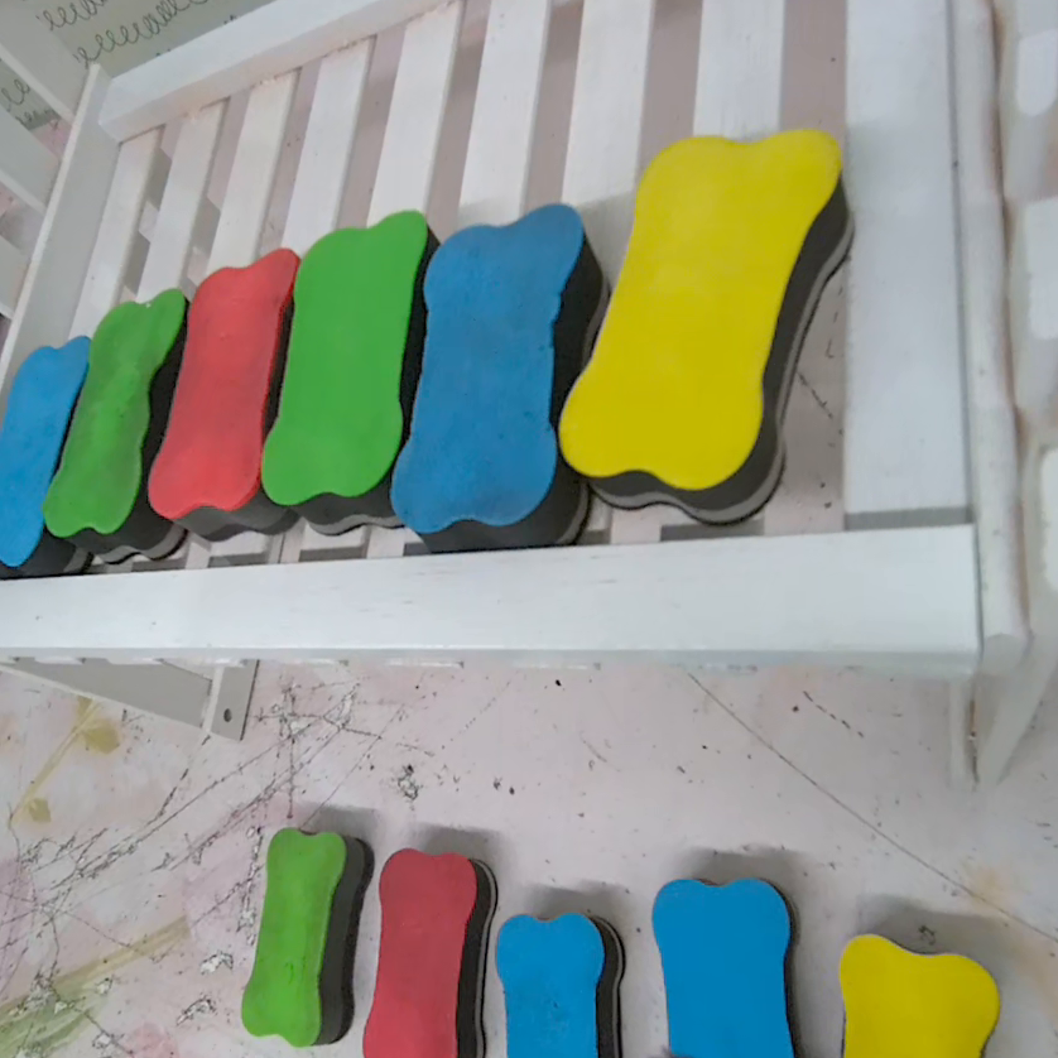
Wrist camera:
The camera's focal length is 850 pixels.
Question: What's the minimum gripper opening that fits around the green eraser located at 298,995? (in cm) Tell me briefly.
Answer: Looks like 3.8cm.

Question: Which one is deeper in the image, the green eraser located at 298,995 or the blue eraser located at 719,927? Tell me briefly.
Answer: It would be the green eraser.

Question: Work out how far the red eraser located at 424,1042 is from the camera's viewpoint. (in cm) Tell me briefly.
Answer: 28.3cm from the camera.

